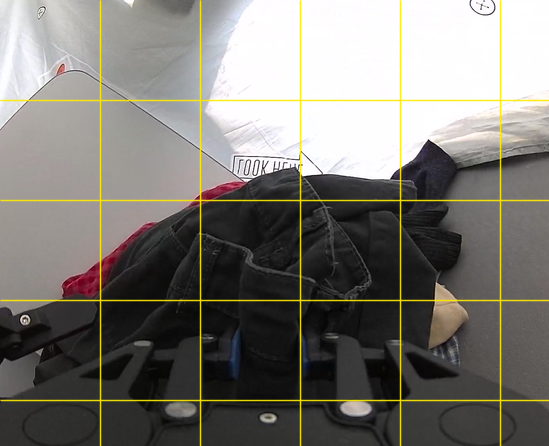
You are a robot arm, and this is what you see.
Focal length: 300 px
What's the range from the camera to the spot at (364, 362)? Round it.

Roughly 7cm

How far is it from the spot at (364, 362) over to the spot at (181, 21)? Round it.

Roughly 49cm

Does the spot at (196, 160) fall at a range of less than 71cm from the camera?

Yes

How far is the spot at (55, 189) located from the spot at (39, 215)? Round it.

Roughly 4cm

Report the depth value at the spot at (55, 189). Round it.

Roughly 34cm

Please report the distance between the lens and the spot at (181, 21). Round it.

Roughly 37cm

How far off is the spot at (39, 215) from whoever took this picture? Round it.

Roughly 32cm

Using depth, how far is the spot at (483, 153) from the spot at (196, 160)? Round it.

Roughly 42cm

